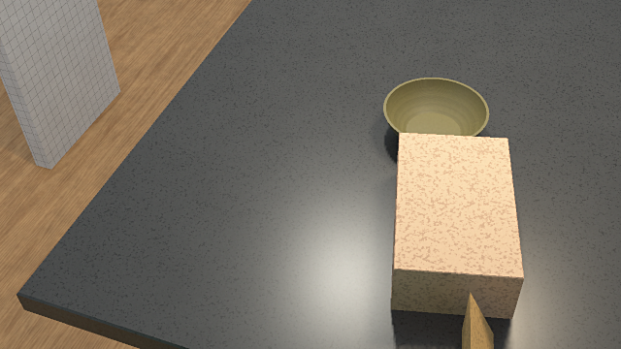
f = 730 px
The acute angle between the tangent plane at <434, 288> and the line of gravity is 0°.
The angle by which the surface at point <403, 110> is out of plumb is 45°.
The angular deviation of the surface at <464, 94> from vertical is 26°.
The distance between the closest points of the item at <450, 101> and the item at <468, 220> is 0.013 m.
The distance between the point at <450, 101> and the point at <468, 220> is 0.239 m.
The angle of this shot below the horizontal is 45°.
